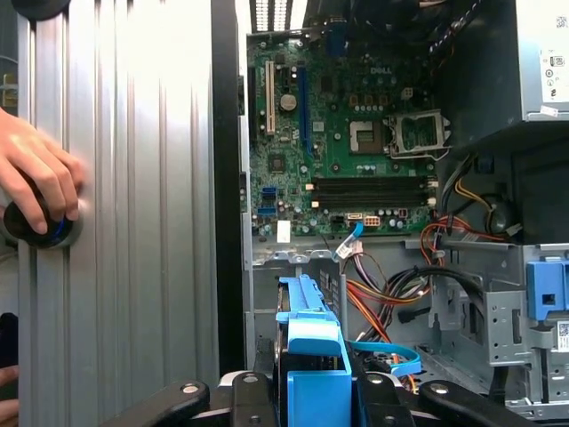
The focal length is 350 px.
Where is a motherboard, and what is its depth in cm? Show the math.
Position in the image: (348, 131)
Edges: (347, 55), (349, 228)
Span in the image = √((349 - 347)² + (228 - 55)²) = 173 px
True span ≈ 21.5 cm
Distance = focal length · true span / span in the image = 350 · 21.5 / 173 = 43.5 cm
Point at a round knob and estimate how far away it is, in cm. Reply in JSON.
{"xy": [58, 236], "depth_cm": 40.2}
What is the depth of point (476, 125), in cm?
36.2
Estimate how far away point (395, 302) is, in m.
0.370
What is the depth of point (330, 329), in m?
0.122
